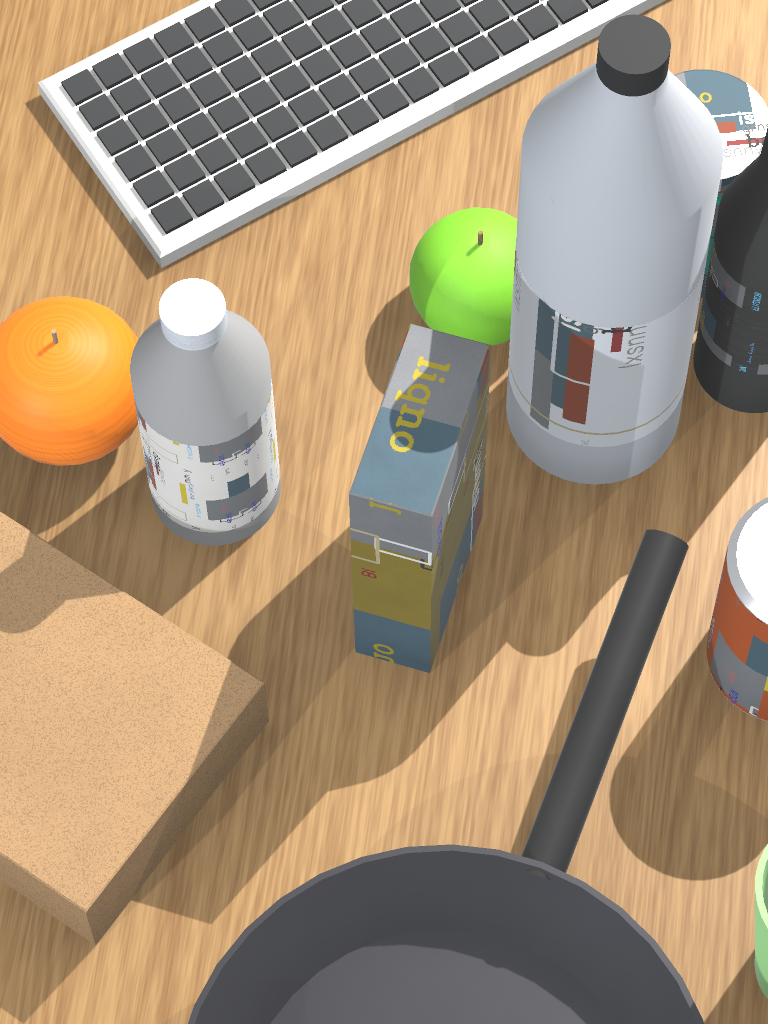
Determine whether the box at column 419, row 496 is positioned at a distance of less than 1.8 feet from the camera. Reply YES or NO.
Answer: NO
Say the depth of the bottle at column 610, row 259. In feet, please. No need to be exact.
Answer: 4 feet
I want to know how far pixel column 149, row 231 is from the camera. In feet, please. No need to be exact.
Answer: 5 feet
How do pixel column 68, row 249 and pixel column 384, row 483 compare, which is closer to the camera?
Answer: pixel column 384, row 483
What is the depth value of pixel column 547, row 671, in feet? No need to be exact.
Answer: 5 feet
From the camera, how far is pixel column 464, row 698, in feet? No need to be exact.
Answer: 5 feet
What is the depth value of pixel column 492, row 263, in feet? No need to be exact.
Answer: 5 feet
